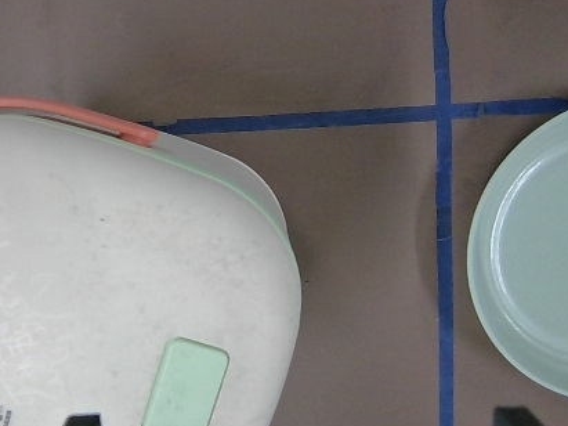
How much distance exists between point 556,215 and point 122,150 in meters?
0.294

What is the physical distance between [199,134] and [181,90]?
31 millimetres

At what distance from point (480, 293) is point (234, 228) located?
0.227 meters

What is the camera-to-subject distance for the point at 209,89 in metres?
0.414

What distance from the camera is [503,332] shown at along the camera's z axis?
427mm

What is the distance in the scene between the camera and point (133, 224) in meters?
0.246

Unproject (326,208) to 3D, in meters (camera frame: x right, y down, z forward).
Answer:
(0.028, -0.003, 0.429)

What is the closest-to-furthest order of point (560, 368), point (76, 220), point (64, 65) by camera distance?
point (76, 220) → point (64, 65) → point (560, 368)

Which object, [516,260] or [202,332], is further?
[516,260]

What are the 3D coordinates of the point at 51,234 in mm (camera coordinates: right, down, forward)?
(-90, 8, 245)

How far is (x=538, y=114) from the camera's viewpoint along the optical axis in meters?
0.419

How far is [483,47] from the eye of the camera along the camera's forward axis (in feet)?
1.346

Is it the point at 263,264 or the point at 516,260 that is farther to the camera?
the point at 516,260

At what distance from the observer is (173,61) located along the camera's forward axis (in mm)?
410

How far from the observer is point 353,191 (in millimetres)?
427

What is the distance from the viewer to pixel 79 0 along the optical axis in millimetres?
402

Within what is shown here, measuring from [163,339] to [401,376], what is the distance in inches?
9.69

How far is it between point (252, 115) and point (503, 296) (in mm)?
203

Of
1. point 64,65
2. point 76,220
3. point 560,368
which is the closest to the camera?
point 76,220

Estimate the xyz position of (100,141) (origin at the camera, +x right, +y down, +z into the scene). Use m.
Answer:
(-0.076, -0.029, 0.259)

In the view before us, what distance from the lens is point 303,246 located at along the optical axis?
0.434m

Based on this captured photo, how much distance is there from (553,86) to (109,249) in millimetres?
309

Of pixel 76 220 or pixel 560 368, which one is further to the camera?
pixel 560 368
